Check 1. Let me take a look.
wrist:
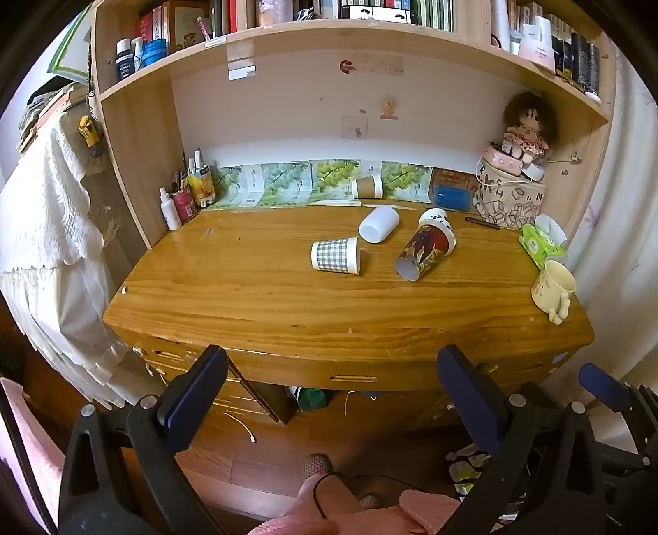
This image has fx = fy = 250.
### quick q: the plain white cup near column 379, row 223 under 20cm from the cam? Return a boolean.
False

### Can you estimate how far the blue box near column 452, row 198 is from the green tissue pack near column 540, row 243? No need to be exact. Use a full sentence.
A straight line from the green tissue pack near column 540, row 243 to the blue box near column 452, row 198 would be 28cm long.

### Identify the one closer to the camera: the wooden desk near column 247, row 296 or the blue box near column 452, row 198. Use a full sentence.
When the wooden desk near column 247, row 296 and the blue box near column 452, row 198 are compared by distance to the camera, the closer is the wooden desk.

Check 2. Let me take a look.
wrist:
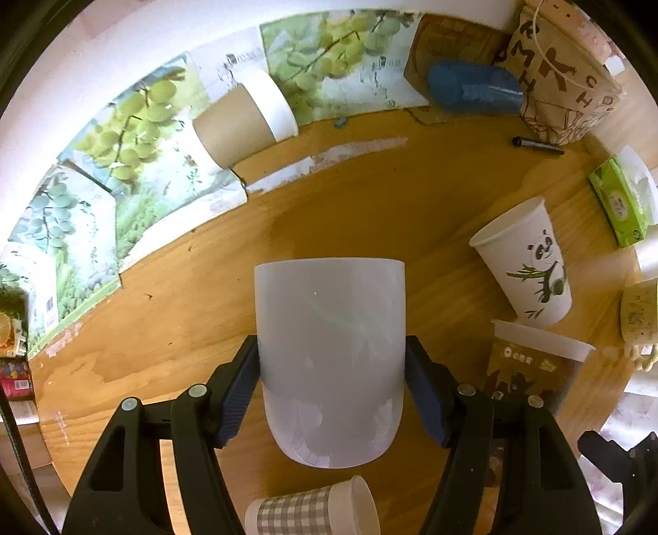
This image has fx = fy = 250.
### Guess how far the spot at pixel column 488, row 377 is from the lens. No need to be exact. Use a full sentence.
The spot at pixel column 488, row 377 has a depth from the camera of 14cm.

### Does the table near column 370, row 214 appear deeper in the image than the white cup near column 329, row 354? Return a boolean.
True

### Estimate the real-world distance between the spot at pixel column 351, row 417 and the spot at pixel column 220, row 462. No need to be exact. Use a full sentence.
The 3D distance between the spot at pixel column 351, row 417 and the spot at pixel column 220, row 462 comes to 16cm.

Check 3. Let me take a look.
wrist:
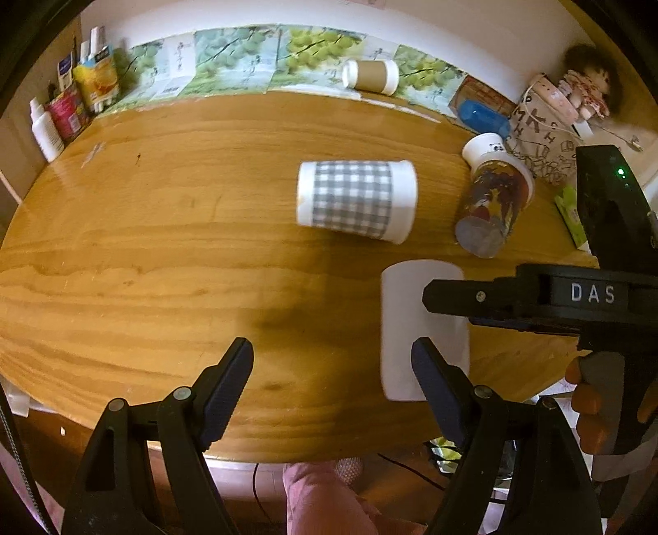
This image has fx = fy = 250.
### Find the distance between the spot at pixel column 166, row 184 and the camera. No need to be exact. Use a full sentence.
The spot at pixel column 166, row 184 has a depth from the camera of 21cm.

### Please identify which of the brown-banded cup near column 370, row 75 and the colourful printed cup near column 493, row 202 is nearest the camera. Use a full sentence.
Between the brown-banded cup near column 370, row 75 and the colourful printed cup near column 493, row 202, the one that comes first in depth is the colourful printed cup.

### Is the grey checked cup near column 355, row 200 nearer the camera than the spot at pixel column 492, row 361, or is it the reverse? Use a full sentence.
Of the grey checked cup near column 355, row 200 and the spot at pixel column 492, row 361, the one in front from the camera's view is the grey checked cup near column 355, row 200.

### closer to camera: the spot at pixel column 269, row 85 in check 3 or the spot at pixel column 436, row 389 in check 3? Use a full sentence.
Measured from the camera, the closer of the spot at pixel column 269, row 85 in check 3 and the spot at pixel column 436, row 389 in check 3 is the spot at pixel column 436, row 389 in check 3.

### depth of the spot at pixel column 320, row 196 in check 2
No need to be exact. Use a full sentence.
Judging by eye, the spot at pixel column 320, row 196 in check 2 is 19cm from the camera.

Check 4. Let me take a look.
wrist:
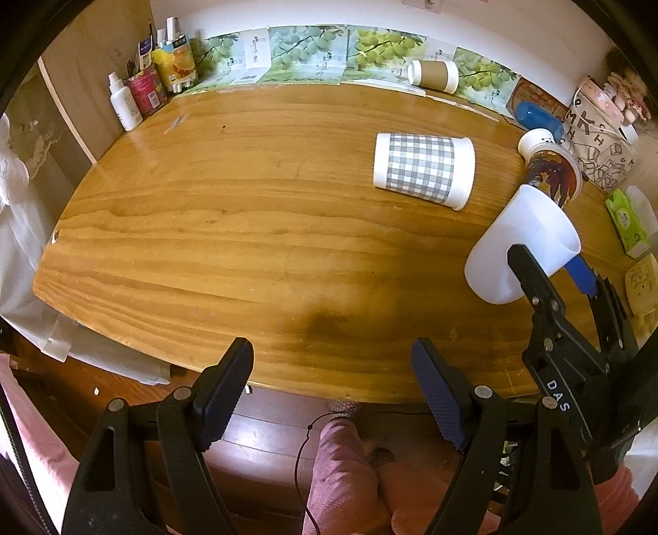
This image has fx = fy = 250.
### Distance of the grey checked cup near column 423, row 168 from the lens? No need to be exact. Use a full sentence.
The range from the camera to the grey checked cup near column 423, row 168 is 18cm.

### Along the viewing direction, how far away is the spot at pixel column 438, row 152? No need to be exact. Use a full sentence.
The image puts the spot at pixel column 438, row 152 at a depth of 18cm.

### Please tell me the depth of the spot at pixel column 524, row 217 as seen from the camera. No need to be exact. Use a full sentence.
The spot at pixel column 524, row 217 has a depth from the camera of 12cm.

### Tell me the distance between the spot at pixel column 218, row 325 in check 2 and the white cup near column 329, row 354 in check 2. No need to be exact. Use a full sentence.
Taking depth into account, the spot at pixel column 218, row 325 in check 2 and the white cup near column 329, row 354 in check 2 are 12cm apart.

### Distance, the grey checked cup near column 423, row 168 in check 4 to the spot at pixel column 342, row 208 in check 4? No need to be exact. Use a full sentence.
The actual distance between the grey checked cup near column 423, row 168 in check 4 and the spot at pixel column 342, row 208 in check 4 is close to 8cm.

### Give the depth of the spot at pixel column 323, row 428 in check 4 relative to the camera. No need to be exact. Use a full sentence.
From where the picture was taken, the spot at pixel column 323, row 428 in check 4 is about 76cm away.

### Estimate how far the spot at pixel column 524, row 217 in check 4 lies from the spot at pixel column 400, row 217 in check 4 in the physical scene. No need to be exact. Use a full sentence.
The estimated distance from the spot at pixel column 524, row 217 in check 4 to the spot at pixel column 400, row 217 in check 4 is 12cm.

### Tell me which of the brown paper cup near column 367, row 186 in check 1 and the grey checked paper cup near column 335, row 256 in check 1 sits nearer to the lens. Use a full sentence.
Of the brown paper cup near column 367, row 186 in check 1 and the grey checked paper cup near column 335, row 256 in check 1, the camera is closer to the grey checked paper cup.

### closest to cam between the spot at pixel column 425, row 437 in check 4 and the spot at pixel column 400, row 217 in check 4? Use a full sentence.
Between the spot at pixel column 425, row 437 in check 4 and the spot at pixel column 400, row 217 in check 4, the one closer to the camera is the spot at pixel column 400, row 217 in check 4.

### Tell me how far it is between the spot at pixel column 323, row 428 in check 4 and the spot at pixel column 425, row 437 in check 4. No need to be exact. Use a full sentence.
A straight line from the spot at pixel column 323, row 428 in check 4 to the spot at pixel column 425, row 437 in check 4 would be 38cm long.

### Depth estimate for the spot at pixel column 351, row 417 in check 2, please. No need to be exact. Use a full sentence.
The distance between the lens and the spot at pixel column 351, row 417 in check 2 is 8cm.

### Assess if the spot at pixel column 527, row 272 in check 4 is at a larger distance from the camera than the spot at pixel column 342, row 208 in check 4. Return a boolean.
False

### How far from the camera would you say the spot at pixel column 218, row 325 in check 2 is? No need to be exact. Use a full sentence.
Measured from the camera, the spot at pixel column 218, row 325 in check 2 is 18cm away.

